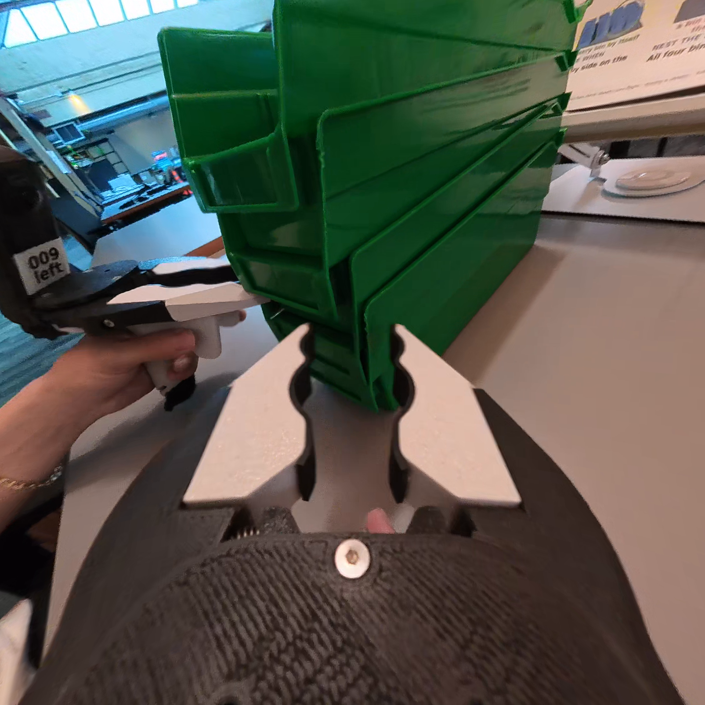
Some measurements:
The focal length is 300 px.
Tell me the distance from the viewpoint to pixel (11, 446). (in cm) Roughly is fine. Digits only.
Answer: 22
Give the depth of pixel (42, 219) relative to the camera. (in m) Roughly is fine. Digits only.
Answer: 0.20
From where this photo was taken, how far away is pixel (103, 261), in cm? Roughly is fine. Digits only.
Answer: 90
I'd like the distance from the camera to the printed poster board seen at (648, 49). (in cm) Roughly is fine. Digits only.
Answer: 23
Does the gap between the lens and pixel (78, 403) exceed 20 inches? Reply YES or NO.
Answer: NO
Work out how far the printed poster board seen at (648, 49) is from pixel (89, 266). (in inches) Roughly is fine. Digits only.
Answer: 156
